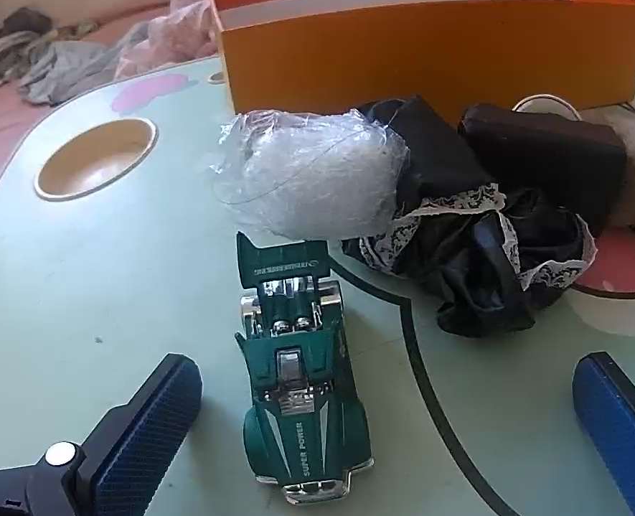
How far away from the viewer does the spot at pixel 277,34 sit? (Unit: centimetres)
15.8 cm
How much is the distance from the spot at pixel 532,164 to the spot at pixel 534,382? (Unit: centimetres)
6.7 cm
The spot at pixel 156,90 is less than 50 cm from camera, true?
yes
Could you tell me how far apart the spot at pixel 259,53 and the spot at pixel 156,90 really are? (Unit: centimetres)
15.5 cm
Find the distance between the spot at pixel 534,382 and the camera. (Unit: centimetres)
10.6 cm
